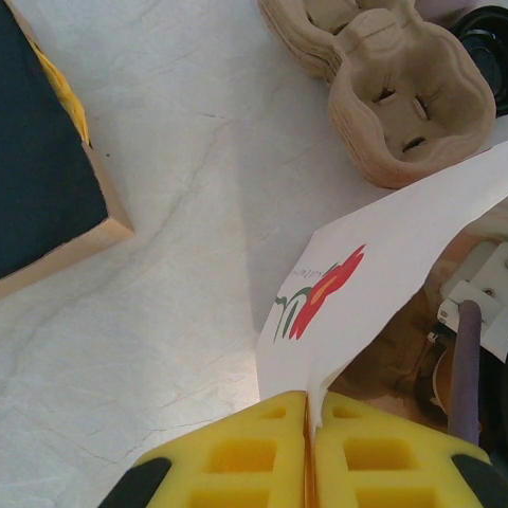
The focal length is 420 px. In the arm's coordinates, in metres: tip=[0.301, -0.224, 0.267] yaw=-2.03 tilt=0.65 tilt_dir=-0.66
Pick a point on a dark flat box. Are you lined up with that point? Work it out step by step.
Dark flat box: at (25, 159)
Going straight down, the gripper lands at: (261, 355)
Gap right in the picture ≈ -0.169 m
Gap up in the picture ≈ 0.139 m
Picture right, in the arm's axes = (cos(yaw), sin(yaw)) = (cos(-2.03), sin(-2.03)) = (-0.443, -0.896)
Picture up, in the arm's axes = (-sin(yaw), cos(yaw)) = (0.896, -0.443)
Move = gap right × picture right + gap up × picture up = -0.169 × (-0.443, -0.896) + 0.139 × (0.896, -0.443) = (0.199, 0.090) m
Goal = tip + move = (0.301, -0.224) + (0.199, 0.090) = (0.500, -0.134) m
Length of the move = √(0.199² + 0.090²) = 0.218 m
Lined up (within 0.02 m)? 0.218 ≥ 0.02, so no
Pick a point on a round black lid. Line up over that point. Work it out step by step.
Round black lid: at (499, 53)
Going straight down, the gripper lands at: (261, 355)
Gap right in the picture ≈ 0.206 m
Gap up in the picture ≈ 0.259 m
Picture right, in the arm's axes = (cos(yaw), sin(yaw)) = (cos(-2.03), sin(-2.03)) = (-0.443, -0.896)
Picture up, in the arm's axes = (-sin(yaw), cos(yaw)) = (0.896, -0.443)
Move = gap right × picture right + gap up × picture up = 0.206 × (-0.443, -0.896) + 0.259 × (0.896, -0.443) = (0.141, -0.299) m
Goal = tip + move = (0.301, -0.224) + (0.141, -0.299) = (0.442, -0.523) m
Length of the move = √(0.141² + (-0.299)²) = 0.331 m
Lined up already (within 0.02 m)? 0.331 ≥ 0.02, so no
